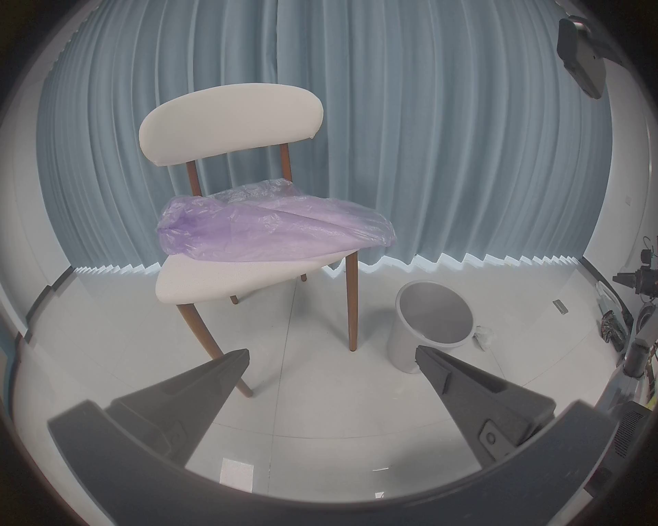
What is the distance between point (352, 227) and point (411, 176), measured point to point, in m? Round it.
About 0.61m.
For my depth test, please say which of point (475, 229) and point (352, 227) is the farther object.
Point (475, 229).
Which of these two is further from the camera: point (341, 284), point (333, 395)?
Point (341, 284).
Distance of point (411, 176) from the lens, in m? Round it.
About 0.67m.
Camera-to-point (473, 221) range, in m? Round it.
About 0.75m.
